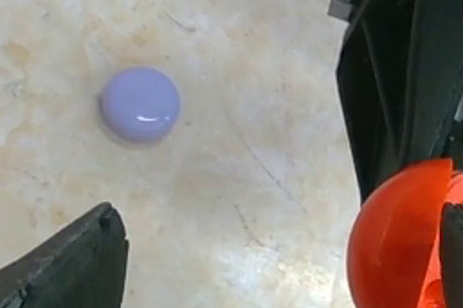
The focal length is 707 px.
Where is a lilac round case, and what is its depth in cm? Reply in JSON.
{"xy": [139, 105], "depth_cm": 44.6}
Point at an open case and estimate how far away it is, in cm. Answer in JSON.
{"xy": [400, 262], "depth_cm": 15.5}
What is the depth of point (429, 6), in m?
0.172
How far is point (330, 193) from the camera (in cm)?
49.0
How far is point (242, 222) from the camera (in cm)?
46.0
